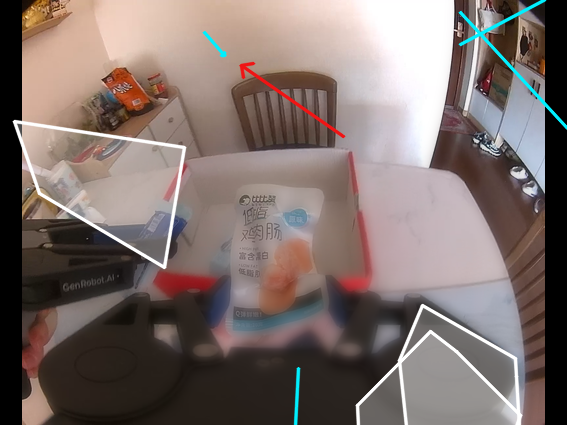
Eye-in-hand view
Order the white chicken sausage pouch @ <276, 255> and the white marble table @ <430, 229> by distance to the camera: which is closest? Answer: The nearer one is the white chicken sausage pouch.
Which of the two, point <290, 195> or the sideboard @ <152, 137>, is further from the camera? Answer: The more distant is the sideboard @ <152, 137>.
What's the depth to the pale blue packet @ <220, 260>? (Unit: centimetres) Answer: I'd estimate 34.6 cm.
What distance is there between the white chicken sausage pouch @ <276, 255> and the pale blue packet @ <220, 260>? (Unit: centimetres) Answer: Around 21.4 cm, point to point.
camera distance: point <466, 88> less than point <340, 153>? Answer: no
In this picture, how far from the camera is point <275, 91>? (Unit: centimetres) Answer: I'd say 98.6 cm.
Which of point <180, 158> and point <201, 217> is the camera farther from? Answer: Point <180, 158> is the farther one.
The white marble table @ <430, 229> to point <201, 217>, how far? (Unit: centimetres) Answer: Roughly 42.4 cm in a straight line.
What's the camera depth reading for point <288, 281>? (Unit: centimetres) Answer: About 14.3 cm from the camera.
